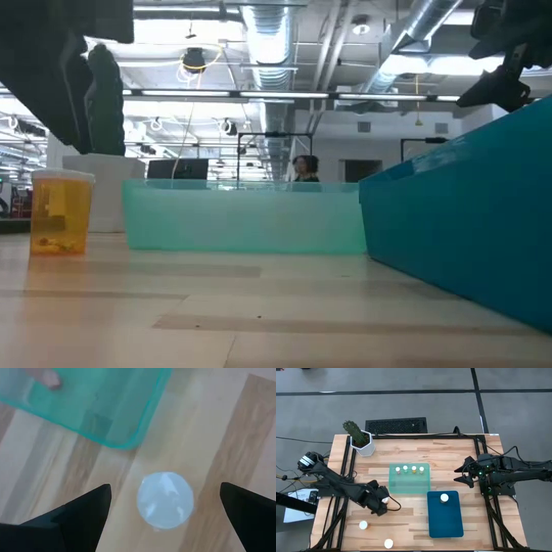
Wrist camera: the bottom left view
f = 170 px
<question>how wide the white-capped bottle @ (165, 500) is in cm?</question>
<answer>Approximately 4.5 cm</answer>
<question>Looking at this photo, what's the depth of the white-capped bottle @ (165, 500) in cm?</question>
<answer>Approximately 13.4 cm</answer>
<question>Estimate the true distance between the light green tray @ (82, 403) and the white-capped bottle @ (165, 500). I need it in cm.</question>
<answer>Approximately 16.8 cm</answer>
